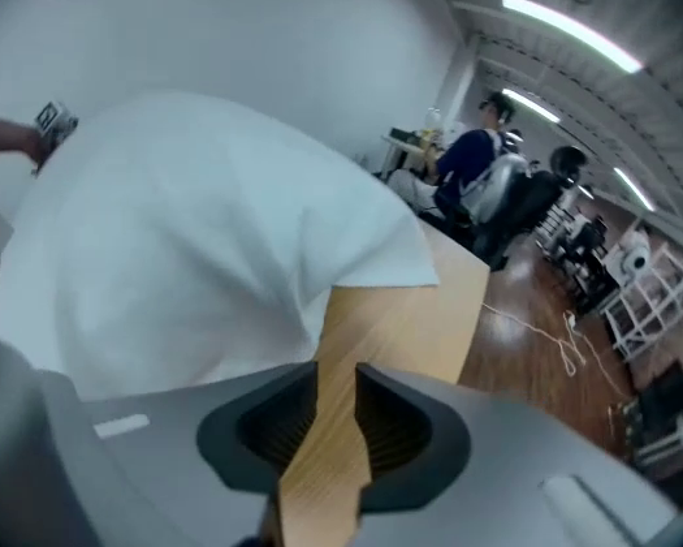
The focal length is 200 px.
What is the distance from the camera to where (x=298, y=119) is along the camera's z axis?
135.4 cm

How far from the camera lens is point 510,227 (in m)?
0.881

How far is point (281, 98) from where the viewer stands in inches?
44.34

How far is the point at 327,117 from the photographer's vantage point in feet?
5.064

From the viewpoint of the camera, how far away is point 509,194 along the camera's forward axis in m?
0.820

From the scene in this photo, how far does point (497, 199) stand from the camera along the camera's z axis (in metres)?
0.858

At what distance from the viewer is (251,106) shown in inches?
40.11

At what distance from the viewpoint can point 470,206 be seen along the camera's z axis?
996mm

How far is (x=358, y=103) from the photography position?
1681mm
